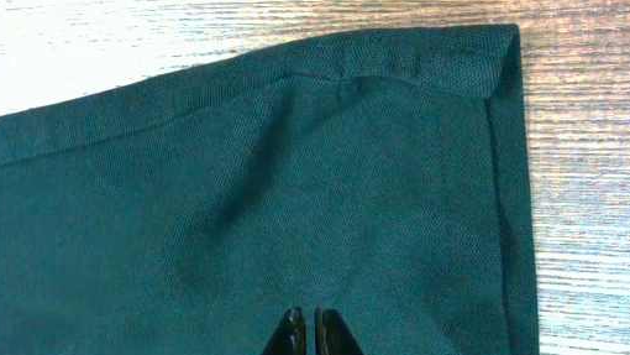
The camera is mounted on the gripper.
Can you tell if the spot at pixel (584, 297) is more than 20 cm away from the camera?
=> No
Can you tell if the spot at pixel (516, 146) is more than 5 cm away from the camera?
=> Yes
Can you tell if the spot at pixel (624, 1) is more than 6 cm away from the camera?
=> Yes
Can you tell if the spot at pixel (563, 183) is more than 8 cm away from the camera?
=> Yes
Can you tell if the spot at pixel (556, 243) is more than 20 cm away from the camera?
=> No
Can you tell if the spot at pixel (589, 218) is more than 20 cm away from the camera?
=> No
